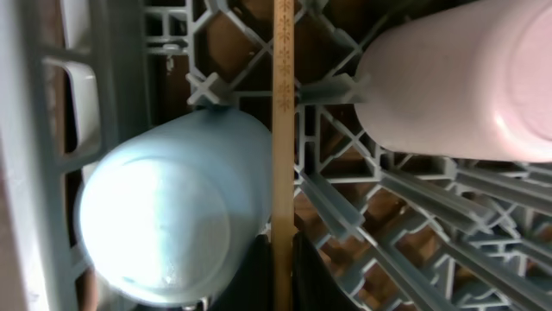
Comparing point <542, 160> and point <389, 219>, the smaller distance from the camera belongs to point <542, 160>.
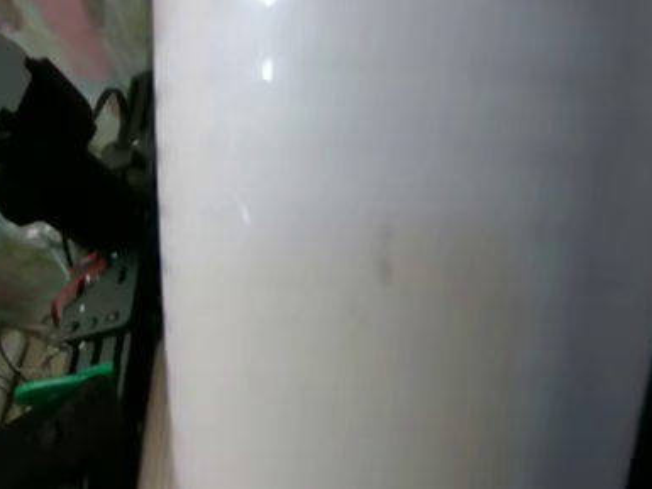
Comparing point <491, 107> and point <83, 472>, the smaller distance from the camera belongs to point <491, 107>.
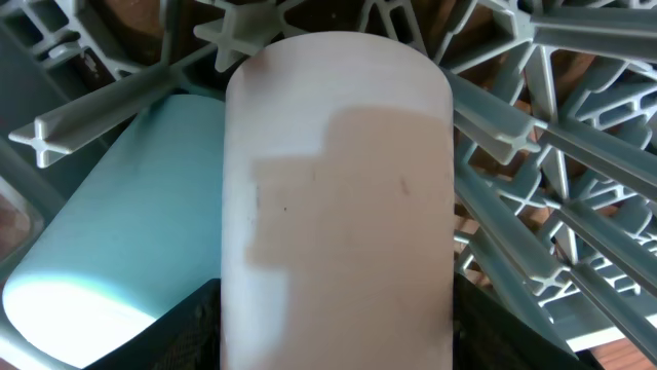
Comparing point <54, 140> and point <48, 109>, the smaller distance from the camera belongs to point <54, 140>.
